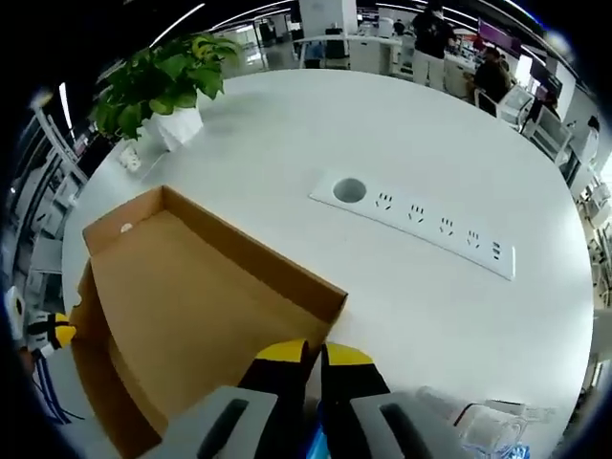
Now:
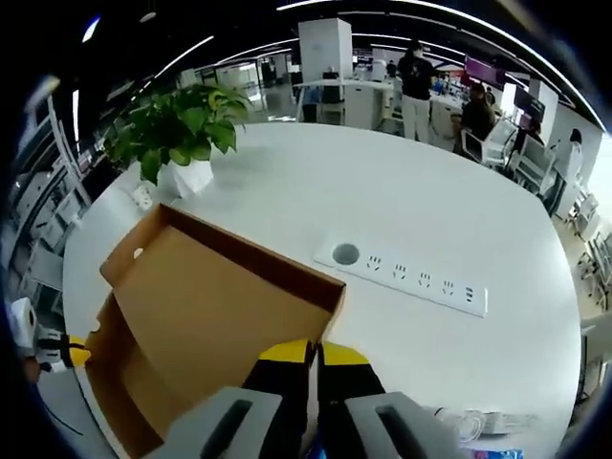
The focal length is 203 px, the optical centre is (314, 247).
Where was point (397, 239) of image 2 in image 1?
[410, 177]
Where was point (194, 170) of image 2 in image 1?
[180, 119]
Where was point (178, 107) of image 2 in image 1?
[158, 59]
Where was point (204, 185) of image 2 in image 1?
[192, 135]
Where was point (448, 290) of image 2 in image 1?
[473, 241]
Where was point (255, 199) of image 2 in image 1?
[246, 140]
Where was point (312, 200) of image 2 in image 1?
[309, 136]
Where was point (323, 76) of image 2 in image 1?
[326, 32]
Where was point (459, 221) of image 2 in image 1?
[479, 167]
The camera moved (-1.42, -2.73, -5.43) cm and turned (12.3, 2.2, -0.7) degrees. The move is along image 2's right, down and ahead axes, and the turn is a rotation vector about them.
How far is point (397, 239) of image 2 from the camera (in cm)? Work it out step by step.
Same point in image 1: (410, 177)
Lens distortion: too large to triangulate
Estimated depth ≈ 32.4 cm
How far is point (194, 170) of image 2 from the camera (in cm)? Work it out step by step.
Same point in image 1: (180, 119)
Lens distortion: too large to triangulate
Estimated depth ≈ 43.6 cm
